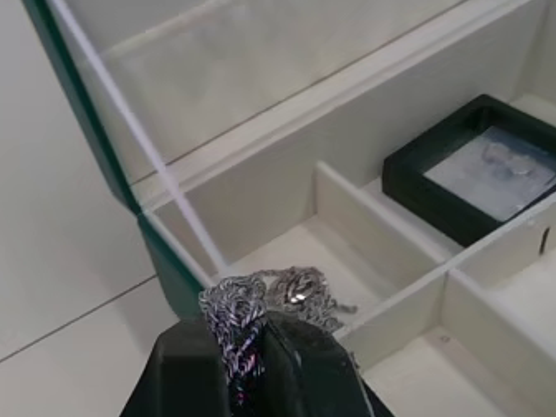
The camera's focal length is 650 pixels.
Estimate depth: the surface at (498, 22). About 31.7 centimeters
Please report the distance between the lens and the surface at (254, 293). About 10.0 centimeters
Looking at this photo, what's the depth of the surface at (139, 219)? About 25.4 centimeters
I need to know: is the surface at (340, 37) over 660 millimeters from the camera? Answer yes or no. No
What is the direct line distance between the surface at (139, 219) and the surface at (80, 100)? About 5.2 centimeters
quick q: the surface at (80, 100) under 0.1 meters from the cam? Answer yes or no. No
